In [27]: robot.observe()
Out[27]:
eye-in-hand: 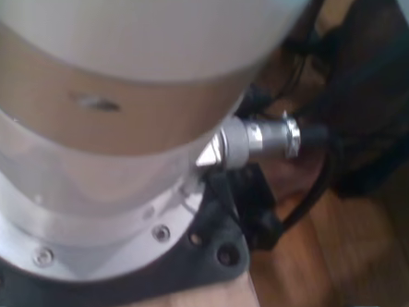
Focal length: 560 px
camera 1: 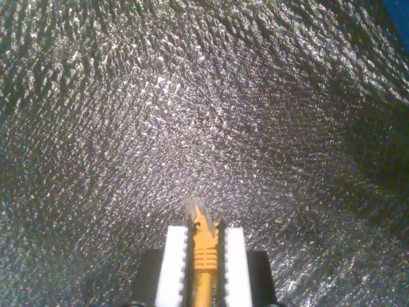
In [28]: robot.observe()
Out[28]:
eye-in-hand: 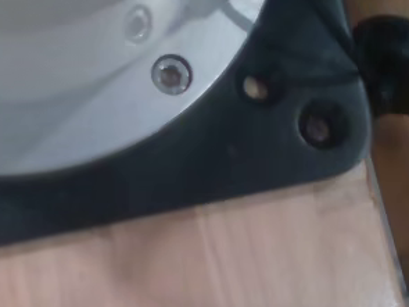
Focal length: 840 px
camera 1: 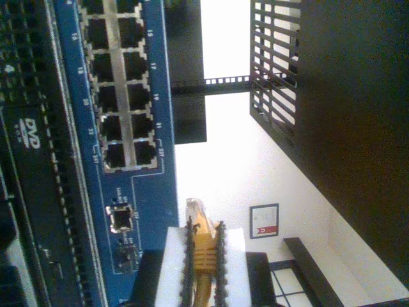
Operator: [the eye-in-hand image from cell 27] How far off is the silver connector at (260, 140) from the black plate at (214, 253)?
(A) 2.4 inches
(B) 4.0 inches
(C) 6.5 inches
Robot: A
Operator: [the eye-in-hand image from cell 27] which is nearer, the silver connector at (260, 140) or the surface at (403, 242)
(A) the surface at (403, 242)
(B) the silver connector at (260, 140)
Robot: B
